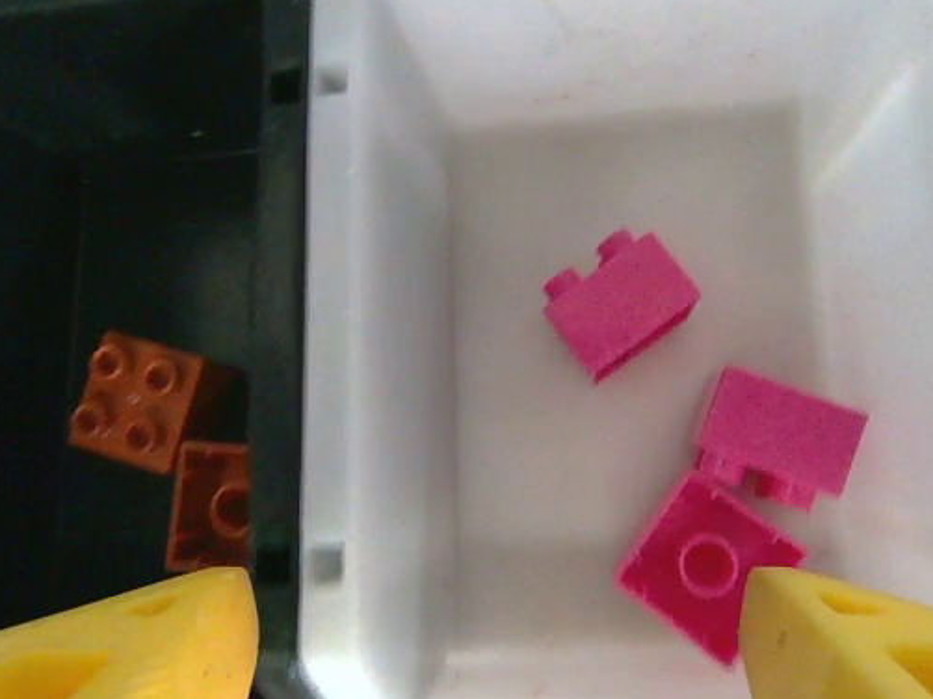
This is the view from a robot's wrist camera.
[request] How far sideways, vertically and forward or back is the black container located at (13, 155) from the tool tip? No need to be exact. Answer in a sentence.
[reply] The TCP reaches the black container located at (13, 155) after a tool-frame translation of 5in left, 1in up and 5in forward.
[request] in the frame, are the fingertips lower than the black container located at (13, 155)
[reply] Yes.
